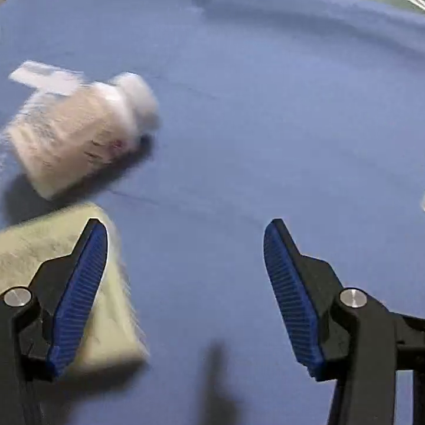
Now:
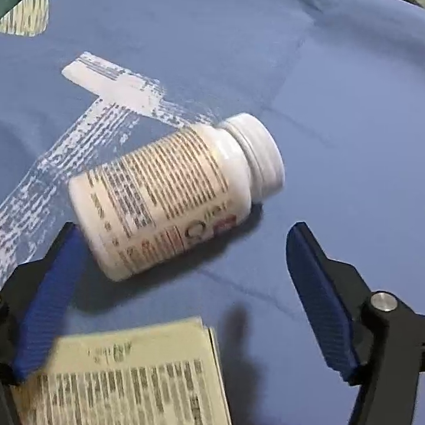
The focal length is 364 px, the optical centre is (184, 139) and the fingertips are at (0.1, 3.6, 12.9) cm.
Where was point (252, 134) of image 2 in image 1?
[135, 87]
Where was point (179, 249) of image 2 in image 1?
[87, 170]
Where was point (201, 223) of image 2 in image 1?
[96, 144]
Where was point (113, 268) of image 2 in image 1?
[44, 189]
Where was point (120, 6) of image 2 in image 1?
[52, 24]
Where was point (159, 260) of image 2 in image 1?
[73, 179]
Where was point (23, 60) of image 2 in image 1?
out of view
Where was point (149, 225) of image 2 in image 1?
[59, 147]
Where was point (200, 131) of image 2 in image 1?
[93, 87]
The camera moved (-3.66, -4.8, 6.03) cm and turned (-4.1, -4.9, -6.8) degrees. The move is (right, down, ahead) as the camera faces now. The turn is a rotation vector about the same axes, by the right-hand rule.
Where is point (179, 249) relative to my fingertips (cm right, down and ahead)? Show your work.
In image 1: (87, 170)
Lens distortion: small
Corrected for the turn = (87, 170) rotated by (4.1, 4.9, 6.8) degrees = (118, 134)
Parallax in y = 134 - 249 = -115 px
Pixels from centre = 134 - 139 = -5 px
Depth = (focal length * move down - pixels from centre * move ahead) / parallax = (364 * (-4.8) - (-5) * 6.03) / (-115) = (-1747.2 - (-30.15)) / (-115) = -1717.05 / (-115) = 14.9 cm
Right of the camera ≈ -0.2 cm
Down from the camera ≈ 4.7 cm
Offset = (right, down, depth) - fingertips = (-0.2, 4.7, 14.9) - (0.1, 3.6, 12.9) = (-0.3, 1.1, 2.0) cm
Between the fingers? no
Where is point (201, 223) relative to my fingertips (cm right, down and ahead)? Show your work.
In image 1: (96, 144)
Lens distortion: small
Corrected for the turn = (96, 144) rotated by (4.1, 4.9, 6.8) degrees = (130, 110)
Parallax in y = 110 - 223 = -113 px
Pixels from centre = 110 - 139 = -29 px
Depth = (focal length * move down - pixels from centre * move ahead) / parallax = (364 * (-4.8) - (-29) * 6.03) / (-113) = (-1747.2 - (-174.87)) / (-113) = -1572.33 / (-113) = 13.9 cm
Right of the camera = (x - centre x) * depth / focal length = (201 - 184) * 13.9 / 364 = 0.6 cm
Down from the camera = (y - centre y) * depth / focal length = (223 - 139) * 13.9 / 364 = 3.2 cm
Offset = (right, down, depth) - fingertips = (0.6, 3.2, 13.9) - (0.1, 3.6, 12.9) = (0.5, -0.4, 1.0) cm
Between the fingers? maybe
